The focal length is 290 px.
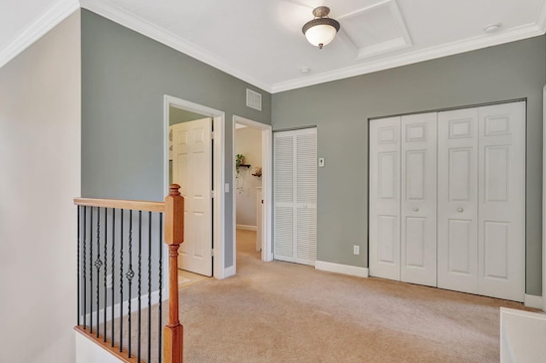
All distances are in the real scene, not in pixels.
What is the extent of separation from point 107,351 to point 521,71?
4.24 meters

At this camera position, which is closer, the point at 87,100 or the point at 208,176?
the point at 87,100

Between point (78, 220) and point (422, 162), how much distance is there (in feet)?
11.3

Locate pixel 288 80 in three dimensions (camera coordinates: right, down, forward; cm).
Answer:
(20, -140, 415)

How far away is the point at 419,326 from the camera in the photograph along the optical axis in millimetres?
2380

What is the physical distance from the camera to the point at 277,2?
7.92 ft

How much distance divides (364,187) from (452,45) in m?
1.73

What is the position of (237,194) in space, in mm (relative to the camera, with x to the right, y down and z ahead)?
(-960, 354, 7779)

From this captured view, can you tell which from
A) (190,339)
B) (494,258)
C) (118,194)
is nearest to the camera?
(190,339)

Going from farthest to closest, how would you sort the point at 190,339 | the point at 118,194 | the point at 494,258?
the point at 494,258, the point at 118,194, the point at 190,339

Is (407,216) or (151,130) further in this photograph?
(407,216)

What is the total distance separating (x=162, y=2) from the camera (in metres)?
2.38

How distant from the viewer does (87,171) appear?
2220mm

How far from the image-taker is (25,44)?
2.84 meters

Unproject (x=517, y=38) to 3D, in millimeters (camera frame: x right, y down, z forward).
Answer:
(2293, -1346, 2962)

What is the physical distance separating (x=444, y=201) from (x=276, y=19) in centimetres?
255

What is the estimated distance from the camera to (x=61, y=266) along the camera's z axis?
7.54 feet

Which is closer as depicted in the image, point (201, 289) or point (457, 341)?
point (457, 341)

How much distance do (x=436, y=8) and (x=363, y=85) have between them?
47.9 inches

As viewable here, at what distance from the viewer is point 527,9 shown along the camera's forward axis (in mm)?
2627

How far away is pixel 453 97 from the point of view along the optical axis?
3.26 m

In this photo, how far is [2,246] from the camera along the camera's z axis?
10.4 feet

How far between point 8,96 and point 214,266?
118 inches
